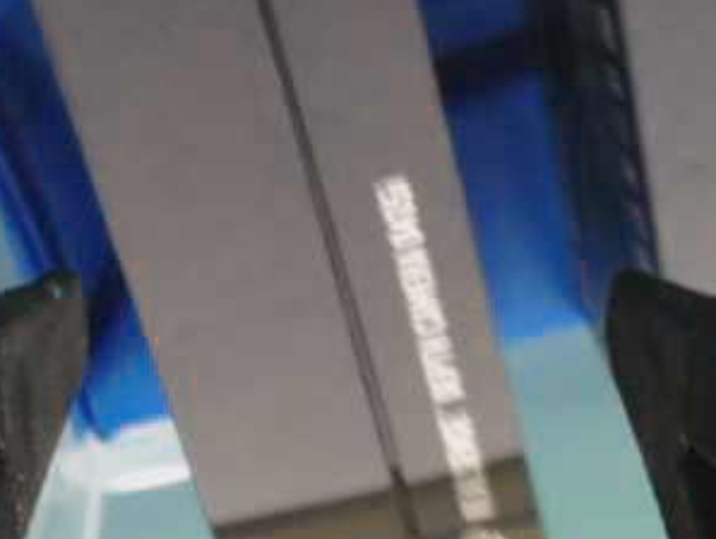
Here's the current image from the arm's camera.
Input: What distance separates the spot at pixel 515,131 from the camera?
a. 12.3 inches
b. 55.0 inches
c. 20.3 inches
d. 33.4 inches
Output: a
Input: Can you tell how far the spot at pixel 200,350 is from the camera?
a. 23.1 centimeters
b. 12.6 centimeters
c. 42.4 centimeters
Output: a
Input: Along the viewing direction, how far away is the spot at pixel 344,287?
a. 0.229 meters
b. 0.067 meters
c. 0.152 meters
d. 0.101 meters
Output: a
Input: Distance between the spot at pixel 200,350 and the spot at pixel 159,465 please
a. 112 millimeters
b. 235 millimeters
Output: a
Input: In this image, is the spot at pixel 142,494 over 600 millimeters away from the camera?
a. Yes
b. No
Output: b
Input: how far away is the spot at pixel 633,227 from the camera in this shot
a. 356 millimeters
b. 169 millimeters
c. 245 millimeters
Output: c
